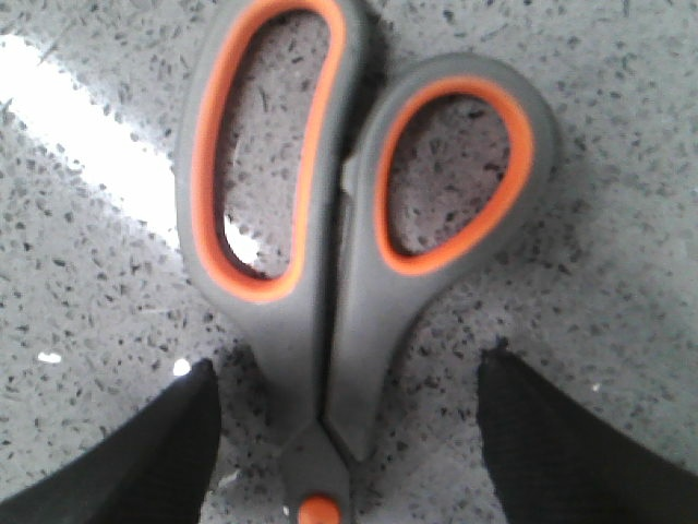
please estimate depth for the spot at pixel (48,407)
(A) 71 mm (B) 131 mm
(B)
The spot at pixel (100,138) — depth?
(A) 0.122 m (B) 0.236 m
(A)
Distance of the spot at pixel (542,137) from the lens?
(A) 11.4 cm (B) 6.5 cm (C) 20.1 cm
(A)
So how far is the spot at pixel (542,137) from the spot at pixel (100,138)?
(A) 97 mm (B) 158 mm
(A)
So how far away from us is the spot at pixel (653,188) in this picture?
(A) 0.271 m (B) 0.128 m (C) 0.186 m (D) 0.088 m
(B)
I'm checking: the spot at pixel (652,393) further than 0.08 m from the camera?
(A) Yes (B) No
(A)
